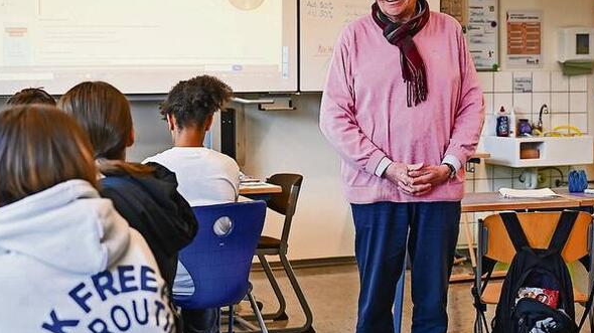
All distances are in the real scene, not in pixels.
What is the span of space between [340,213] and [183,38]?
5.29 feet

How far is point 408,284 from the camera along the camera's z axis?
5.61m

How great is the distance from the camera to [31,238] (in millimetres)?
1400

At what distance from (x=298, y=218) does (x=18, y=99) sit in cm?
319

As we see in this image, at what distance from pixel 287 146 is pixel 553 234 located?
10.1 feet

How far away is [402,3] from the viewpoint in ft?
9.78

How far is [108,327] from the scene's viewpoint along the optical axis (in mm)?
1449

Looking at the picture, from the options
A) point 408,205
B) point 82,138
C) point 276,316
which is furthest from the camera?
point 276,316

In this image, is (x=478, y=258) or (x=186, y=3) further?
(x=186, y=3)

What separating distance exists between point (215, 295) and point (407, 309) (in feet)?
6.77

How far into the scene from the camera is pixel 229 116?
5.76 metres

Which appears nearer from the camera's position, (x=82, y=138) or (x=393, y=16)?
(x=82, y=138)

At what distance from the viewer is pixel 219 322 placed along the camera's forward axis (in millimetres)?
4103

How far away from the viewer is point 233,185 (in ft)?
10.9

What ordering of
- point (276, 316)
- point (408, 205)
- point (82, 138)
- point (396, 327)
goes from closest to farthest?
1. point (82, 138)
2. point (408, 205)
3. point (396, 327)
4. point (276, 316)

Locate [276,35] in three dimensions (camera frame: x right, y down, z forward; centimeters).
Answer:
(-13, -80, 577)

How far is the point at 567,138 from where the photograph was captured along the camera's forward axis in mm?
6398

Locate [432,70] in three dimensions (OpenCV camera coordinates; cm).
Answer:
(42, -30, 297)

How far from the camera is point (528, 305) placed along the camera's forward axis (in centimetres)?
318

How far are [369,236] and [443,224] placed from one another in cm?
23

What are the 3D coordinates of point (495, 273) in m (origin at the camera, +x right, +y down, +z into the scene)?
(1.18, 0.63, 5.68)

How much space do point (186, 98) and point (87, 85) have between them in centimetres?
130

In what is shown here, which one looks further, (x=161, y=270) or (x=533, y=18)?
(x=533, y=18)
